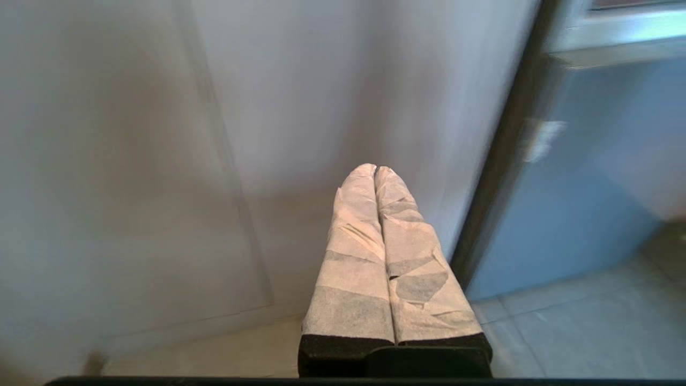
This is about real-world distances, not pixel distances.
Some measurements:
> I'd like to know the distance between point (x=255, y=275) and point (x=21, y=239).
Straight line: 42.9 cm.
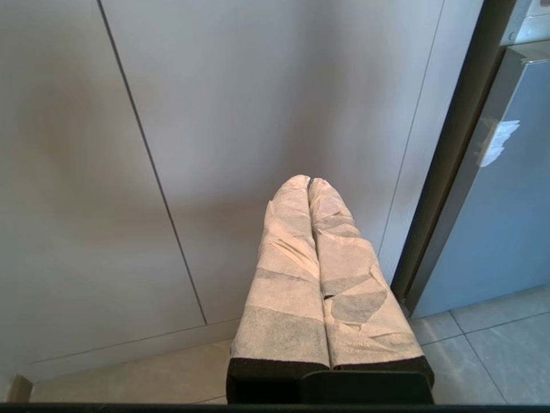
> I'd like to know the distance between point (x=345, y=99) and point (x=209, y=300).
Straight line: 56.0 cm.
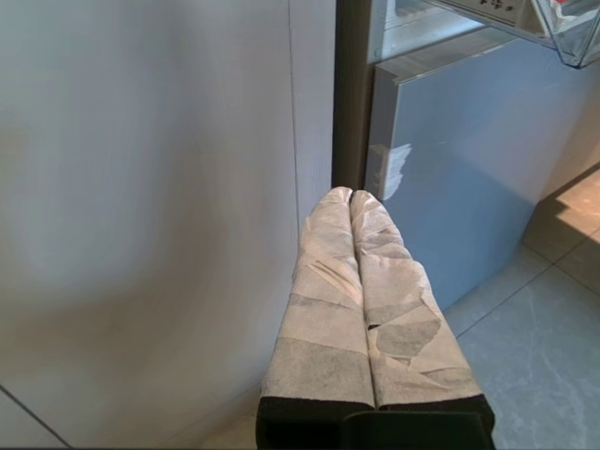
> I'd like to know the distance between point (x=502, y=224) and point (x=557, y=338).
Straight line: 38.2 cm.
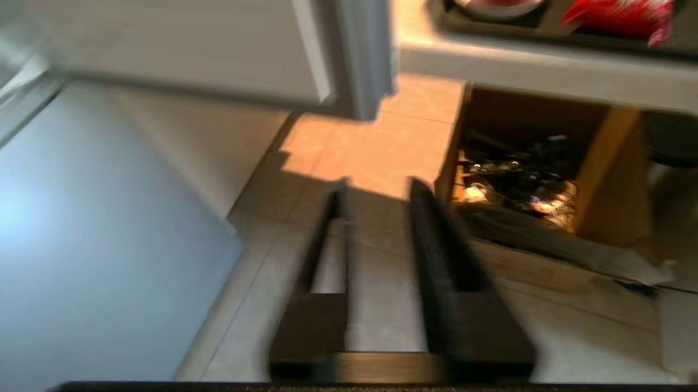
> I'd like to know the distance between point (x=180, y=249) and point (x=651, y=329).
Straight line: 128.3 cm.
